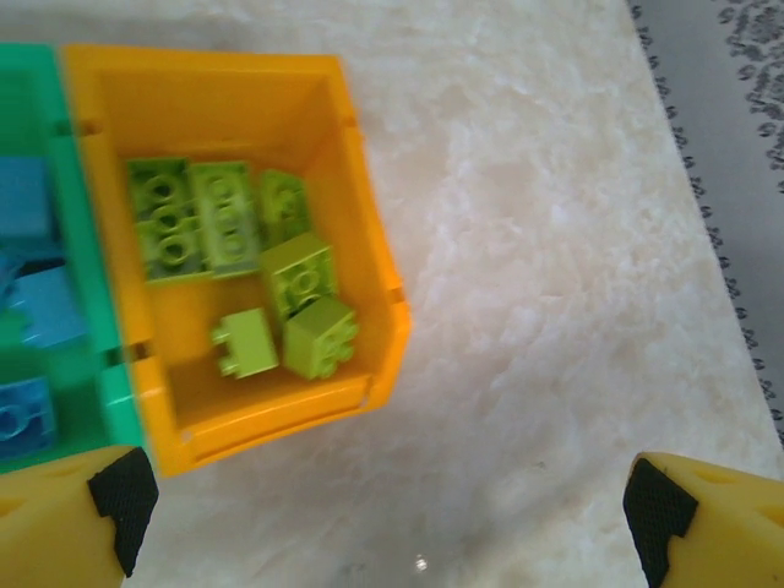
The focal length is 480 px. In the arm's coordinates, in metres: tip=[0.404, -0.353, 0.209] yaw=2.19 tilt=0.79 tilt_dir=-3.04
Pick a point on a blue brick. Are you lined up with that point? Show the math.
Blue brick: pixel (28, 425)
Going straight down, the gripper lands at: (243, 429)
Error right in the image ≈ -0.088 m
Error up in the image ≈ 0.002 m
Image right, in the arm's axes = (cos(yaw), sin(yaw)) = (cos(2.19), sin(2.19)) = (-0.580, 0.814)
Image up, in the arm's axes = (-sin(yaw), cos(yaw)) = (-0.814, -0.580)
Move = error right × image right + error up × image up = -0.088 × (-0.580, 0.814) + 0.002 × (-0.814, -0.580) = (0.049, -0.073) m
New position = tip + move = (0.404, -0.353) + (0.049, -0.073) = (0.453, -0.426) m
Length of the move = √(0.049² + (-0.073)²) = 0.088 m
Lined up (within 0.02 m)? 0.088 ≥ 0.02, so no
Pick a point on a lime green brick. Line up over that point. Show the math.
Lime green brick: pixel (320, 336)
Going straight down, the gripper lands at: (243, 429)
Error right in the image ≈ 0.031 m
Error up in the image ≈ 0.045 m
Image right, in the arm's axes = (cos(yaw), sin(yaw)) = (cos(2.19), sin(2.19)) = (-0.580, 0.814)
Image up, in the arm's axes = (-sin(yaw), cos(yaw)) = (-0.814, -0.580)
Move = error right × image right + error up × image up = 0.031 × (-0.580, 0.814) + 0.045 × (-0.814, -0.580) = (-0.055, -0.001) m
New position = tip + move = (0.404, -0.353) + (-0.055, -0.001) = (0.349, -0.354) m
Length of the move = √((-0.055)² + (-0.001)²) = 0.055 m
Already lined up (within 0.02 m)? 0.055 ≥ 0.02, so no
